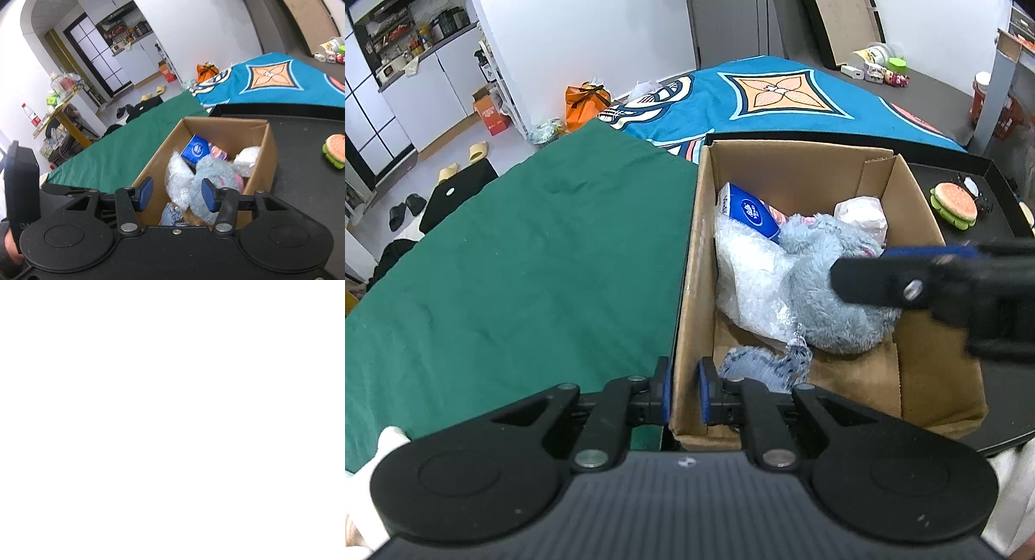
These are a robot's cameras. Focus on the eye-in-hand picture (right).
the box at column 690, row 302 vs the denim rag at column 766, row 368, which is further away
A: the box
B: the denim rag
B
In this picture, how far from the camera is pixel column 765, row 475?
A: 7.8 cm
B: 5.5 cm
B
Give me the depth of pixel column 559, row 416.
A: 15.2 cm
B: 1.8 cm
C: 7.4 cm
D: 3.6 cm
C
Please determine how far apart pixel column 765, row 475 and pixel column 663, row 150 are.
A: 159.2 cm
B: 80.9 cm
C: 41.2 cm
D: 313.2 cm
C
